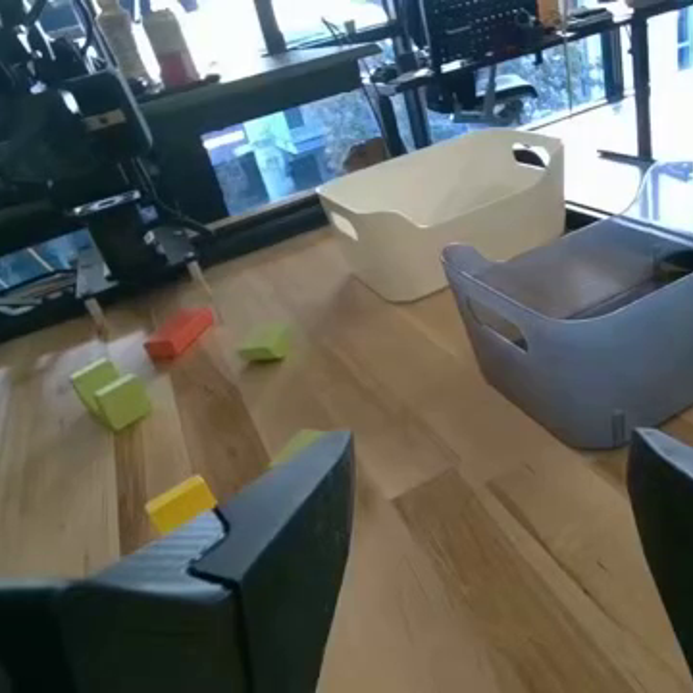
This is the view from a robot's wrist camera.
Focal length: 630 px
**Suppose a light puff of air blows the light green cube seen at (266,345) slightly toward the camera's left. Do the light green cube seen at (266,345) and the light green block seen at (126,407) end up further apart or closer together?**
Closer together

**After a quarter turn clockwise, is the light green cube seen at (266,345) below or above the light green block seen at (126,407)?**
Below

